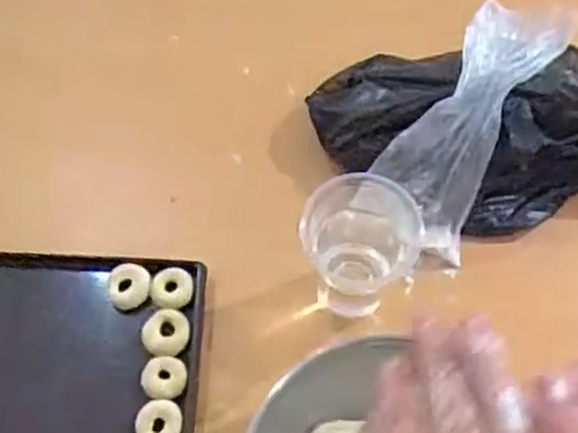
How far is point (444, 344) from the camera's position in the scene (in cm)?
28.0

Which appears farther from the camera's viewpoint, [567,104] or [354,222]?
[567,104]

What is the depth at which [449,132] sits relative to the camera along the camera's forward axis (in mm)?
634

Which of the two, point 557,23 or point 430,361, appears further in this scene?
point 557,23

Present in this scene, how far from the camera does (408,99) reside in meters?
0.709

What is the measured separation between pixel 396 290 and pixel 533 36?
242mm

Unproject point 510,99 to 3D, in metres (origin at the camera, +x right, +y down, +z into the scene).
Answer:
(0.180, -0.095, 0.628)

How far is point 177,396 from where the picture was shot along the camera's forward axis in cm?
64.0

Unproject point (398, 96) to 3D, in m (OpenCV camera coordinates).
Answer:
(0.100, -0.110, 0.713)

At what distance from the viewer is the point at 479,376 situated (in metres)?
0.273

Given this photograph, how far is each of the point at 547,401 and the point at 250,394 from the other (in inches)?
15.96

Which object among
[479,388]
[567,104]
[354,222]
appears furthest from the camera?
[567,104]

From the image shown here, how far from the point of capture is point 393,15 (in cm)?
87.8

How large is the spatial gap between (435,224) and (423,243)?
2.0cm

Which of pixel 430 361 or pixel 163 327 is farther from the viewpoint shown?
pixel 163 327

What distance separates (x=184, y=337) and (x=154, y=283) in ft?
0.182

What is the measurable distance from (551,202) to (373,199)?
6.37 inches

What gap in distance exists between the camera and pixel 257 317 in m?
0.680

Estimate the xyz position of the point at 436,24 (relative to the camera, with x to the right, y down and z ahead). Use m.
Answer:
(0.166, -0.216, 0.869)

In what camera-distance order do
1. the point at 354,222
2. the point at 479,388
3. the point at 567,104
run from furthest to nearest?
1. the point at 567,104
2. the point at 354,222
3. the point at 479,388

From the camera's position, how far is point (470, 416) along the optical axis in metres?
0.268

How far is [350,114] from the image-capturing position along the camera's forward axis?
71.2 centimetres

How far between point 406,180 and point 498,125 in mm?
92
